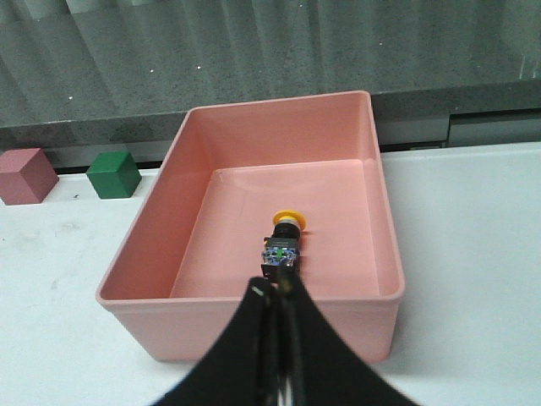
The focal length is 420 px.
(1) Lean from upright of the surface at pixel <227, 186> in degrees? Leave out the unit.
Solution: 89
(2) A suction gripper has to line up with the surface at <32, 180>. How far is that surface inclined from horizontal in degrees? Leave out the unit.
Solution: 90
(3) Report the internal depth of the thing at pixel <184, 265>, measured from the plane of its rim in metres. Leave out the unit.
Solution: 0.098
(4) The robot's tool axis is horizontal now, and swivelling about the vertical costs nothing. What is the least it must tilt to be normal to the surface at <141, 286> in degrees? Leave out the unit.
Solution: 3
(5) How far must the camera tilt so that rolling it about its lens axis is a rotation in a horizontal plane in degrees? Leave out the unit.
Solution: 50
